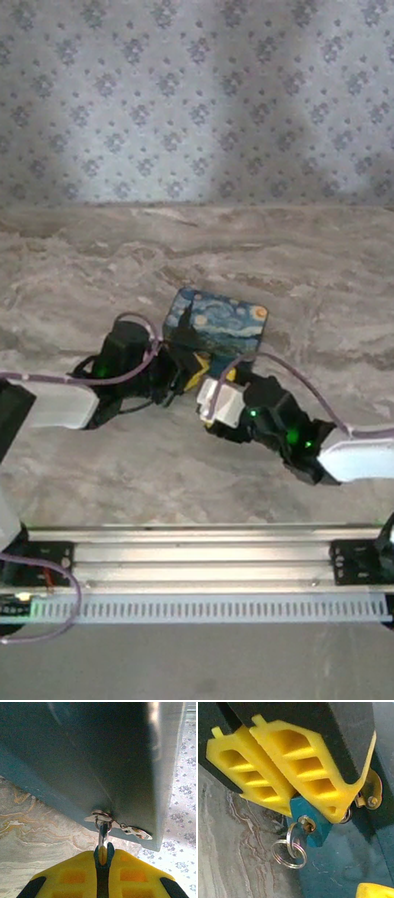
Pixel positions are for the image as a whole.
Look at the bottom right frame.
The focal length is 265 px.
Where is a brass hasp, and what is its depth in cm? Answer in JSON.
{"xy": [373, 790], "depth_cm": 12.7}
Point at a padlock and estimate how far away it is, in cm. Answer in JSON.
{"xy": [307, 827], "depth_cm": 11.7}
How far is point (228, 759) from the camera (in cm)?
9.7
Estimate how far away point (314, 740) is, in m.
0.07
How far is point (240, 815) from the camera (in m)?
0.17
